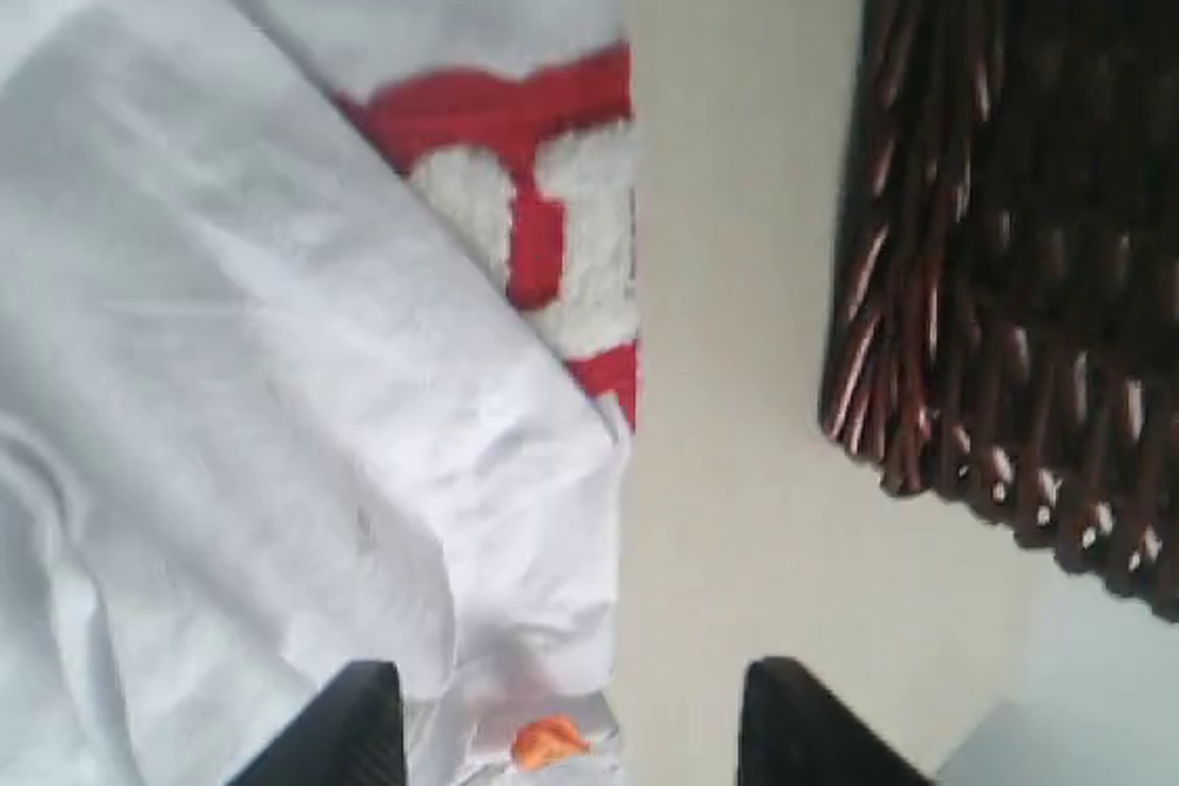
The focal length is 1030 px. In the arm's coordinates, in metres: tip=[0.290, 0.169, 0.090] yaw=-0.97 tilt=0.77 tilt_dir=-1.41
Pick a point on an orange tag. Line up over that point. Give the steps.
Orange tag: pixel (548, 741)
Spot straight below the gripper: (232, 411)
Gap right in the picture ~ 0.060 m
Gap up in the picture ~ -0.128 m
Picture right, in the arm's axes = (cos(yaw), sin(yaw)) = (cos(-0.97), sin(-0.97)) = (0.565, -0.825)
Picture up, in the arm's axes = (-sin(yaw), cos(yaw)) = (0.825, 0.565)
Move = gap right * picture right + gap up * picture up = 0.060 * (0.565, -0.825) + (-0.128) * (0.825, 0.565) = (-0.072, -0.122) m
New position = tip + move = (0.290, 0.169) + (-0.072, -0.122) = (0.218, 0.047) m
Distance to move = sqrt((-0.072)**2 + (-0.122)**2) = 0.142 m
Lined up already (within 0.02 m)? 0.142 >= 0.02, so no
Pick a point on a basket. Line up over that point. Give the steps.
Basket: pixel (1031, 368)
Spot straight below the gripper: (232, 411)
Gap right in the picture ~ 0.203 m
Gap up in the picture ~ -0.053 m (measured parallel to the ground, though from here the point appears above the landing spot)
Picture right, in the arm's axes = (cos(yaw), sin(yaw)) = (cos(-0.97), sin(-0.97)) = (0.565, -0.825)
Picture up, in the arm's axes = (-sin(yaw), cos(yaw)) = (0.825, 0.565)
Move = gap right * picture right + gap up * picture up = 0.203 * (0.565, -0.825) + (-0.053) * (0.825, 0.565) = (0.071, -0.197) m
New position = tip + move = (0.290, 0.169) + (0.071, -0.197) = (0.361, -0.028) m
Distance to move = sqrt(0.071**2 + (-0.197)**2) = 0.209 m
Lined up already (within 0.02 m)? 0.209 >= 0.02, so no
